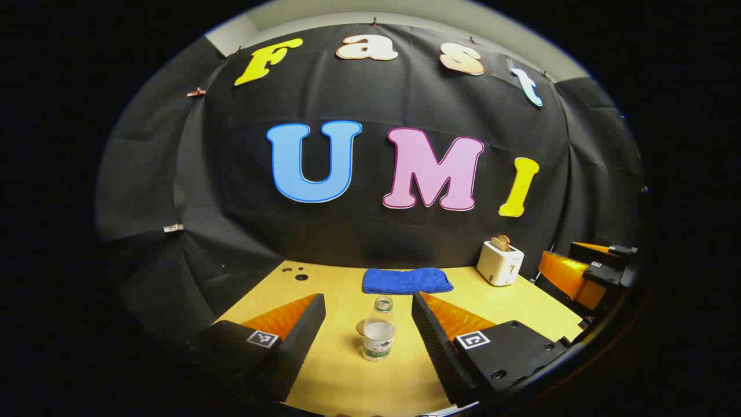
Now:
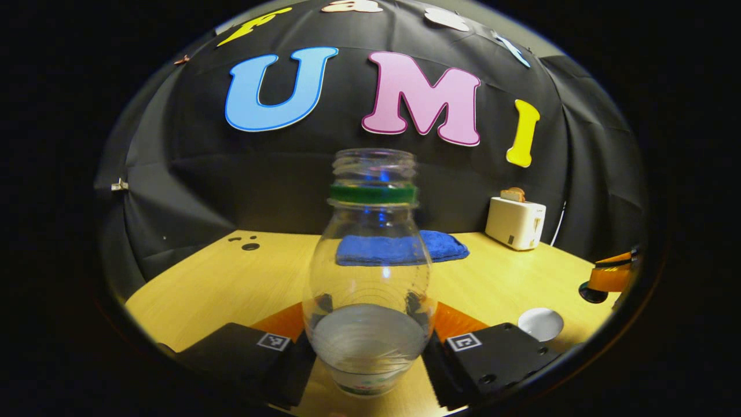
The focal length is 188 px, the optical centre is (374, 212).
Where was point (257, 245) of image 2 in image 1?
[306, 276]
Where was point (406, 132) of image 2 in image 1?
[415, 206]
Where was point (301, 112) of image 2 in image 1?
[338, 190]
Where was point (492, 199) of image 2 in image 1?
[484, 243]
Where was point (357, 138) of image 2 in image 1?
[379, 209]
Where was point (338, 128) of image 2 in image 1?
[366, 203]
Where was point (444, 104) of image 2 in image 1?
[447, 178]
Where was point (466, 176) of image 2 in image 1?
[460, 230]
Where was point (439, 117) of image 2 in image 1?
[441, 191]
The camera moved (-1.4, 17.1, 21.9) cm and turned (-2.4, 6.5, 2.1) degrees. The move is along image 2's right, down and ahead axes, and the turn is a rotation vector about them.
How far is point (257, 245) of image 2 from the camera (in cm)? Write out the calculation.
Match in image 1: (306, 276)
Lens distortion: too large to triangulate
Estimated depth ≈ 43.1 cm
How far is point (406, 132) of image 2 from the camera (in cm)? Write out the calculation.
Match in image 1: (415, 206)
Lens distortion: too large to triangulate
Estimated depth ≈ 44.0 cm
